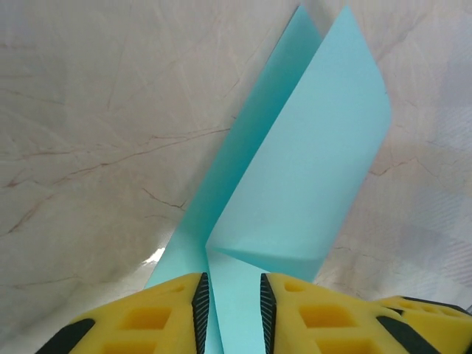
To point right at the paper @ (276, 195), I need to shift 1.9 cm right and 0.7 cm up.
